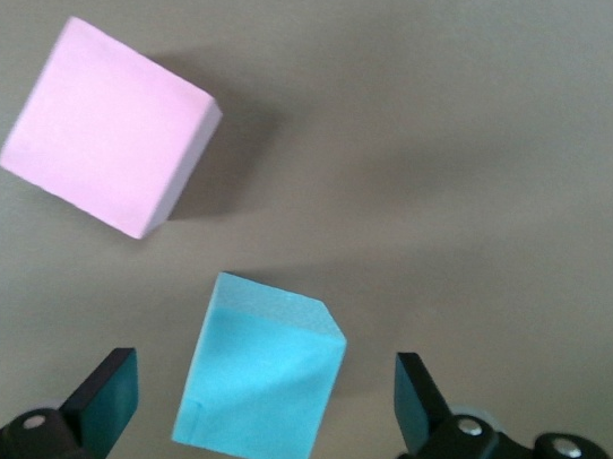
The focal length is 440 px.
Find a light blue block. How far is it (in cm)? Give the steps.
Position in the image: (272, 344)
Edges: (195, 355), (329, 395)
Span in the image = sqrt((329 - 195)^2 + (395 - 355)^2) = 140 px
Actual span: about 5.8 cm
Distance = focal length * actual span / span in the image = 440 * 5.8 / 140 = 18.2 cm
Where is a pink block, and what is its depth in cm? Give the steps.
Position in the image: (111, 135)
Edges: (72, 203), (149, 60)
Span in the image = sqrt((149 - 72)^2 + (203 - 60)^2) = 162 px
Actual span: about 6.2 cm
Distance = focal length * actual span / span in the image = 440 * 6.2 / 162 = 16.8 cm
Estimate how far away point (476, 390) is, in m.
0.26
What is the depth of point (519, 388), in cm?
25.8
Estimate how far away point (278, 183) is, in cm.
23.2
